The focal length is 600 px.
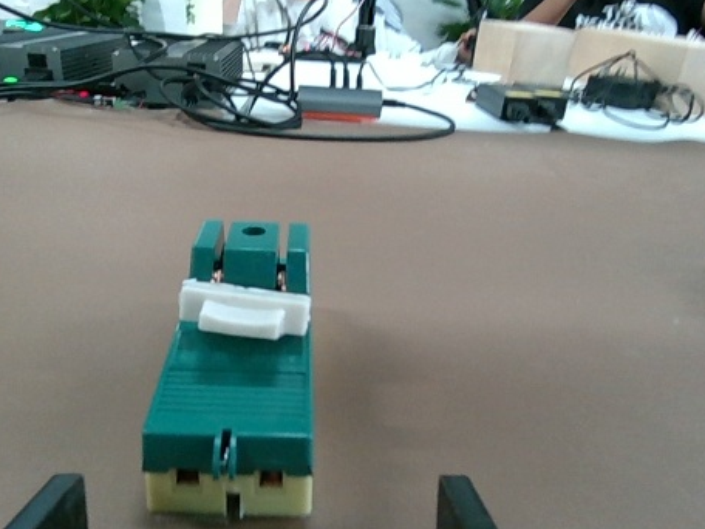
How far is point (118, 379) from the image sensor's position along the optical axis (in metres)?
0.21

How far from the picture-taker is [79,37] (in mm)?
741

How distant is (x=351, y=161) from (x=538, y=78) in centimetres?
69.2

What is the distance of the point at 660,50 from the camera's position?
3.007 feet

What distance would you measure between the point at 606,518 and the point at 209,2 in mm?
1179

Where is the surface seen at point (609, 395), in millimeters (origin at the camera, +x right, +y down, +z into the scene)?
(95, 48, 225)

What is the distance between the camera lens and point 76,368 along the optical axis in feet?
0.69

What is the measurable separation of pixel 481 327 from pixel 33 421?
0.18 meters

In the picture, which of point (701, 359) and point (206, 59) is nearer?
point (701, 359)

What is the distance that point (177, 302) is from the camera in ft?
0.86

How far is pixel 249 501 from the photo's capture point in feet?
0.50

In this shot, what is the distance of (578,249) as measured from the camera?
14.03 inches

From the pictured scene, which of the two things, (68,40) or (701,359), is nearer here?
(701,359)

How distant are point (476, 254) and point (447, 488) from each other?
0.686 ft

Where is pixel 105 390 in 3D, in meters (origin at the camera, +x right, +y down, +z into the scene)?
(-0.085, 0.044, 0.200)

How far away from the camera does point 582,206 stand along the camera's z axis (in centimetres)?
43.2

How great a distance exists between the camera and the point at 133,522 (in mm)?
151

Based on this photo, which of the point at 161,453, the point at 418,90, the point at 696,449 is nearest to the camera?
the point at 161,453

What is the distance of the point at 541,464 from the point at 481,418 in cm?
2.5

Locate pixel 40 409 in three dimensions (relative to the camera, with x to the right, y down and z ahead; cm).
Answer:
(-10.3, 4.8, 18.9)

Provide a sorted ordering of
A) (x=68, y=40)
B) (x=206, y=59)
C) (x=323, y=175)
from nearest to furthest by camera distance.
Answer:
(x=323, y=175)
(x=206, y=59)
(x=68, y=40)

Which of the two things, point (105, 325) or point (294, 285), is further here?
point (105, 325)

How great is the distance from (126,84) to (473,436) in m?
0.58
